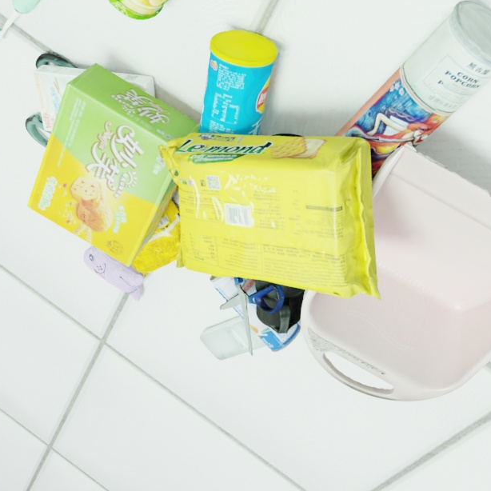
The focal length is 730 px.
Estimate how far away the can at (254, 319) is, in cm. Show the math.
Edge pixels: (202, 332), (299, 332)
Actual span across the view: about 13.2 cm
Span in pixels = 299 - 202 = 97 px
Distance = focal length * actual span / span in pixels = 730 * 13.2 / 97 = 99.3 cm
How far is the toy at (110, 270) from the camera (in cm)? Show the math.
Edge pixels: (84, 252), (143, 291)
Actual span across the view: about 10.8 cm
Span in pixels = sqrt((143 - 84)^2 + (291 - 252)^2) = 71 px
Distance = focal length * actual span / span in pixels = 730 * 10.8 / 71 = 111.0 cm
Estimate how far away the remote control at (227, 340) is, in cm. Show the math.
Edge pixels: (204, 345), (252, 327)
Actual span across the view: about 7.5 cm
Span in pixels = sqrt((252 - 204)^2 + (345 - 327)^2) = 51 px
Distance = focal length * actual span / span in pixels = 730 * 7.5 / 51 = 107.4 cm
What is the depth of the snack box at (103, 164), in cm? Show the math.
Edge pixels: (146, 91), (68, 231)
Actual span across the view: about 19.8 cm
Span in pixels = sqrt((146 - 68)^2 + (231 - 91)^2) = 160 px
Distance = focal length * actual span / span in pixels = 730 * 19.8 / 160 = 90.3 cm
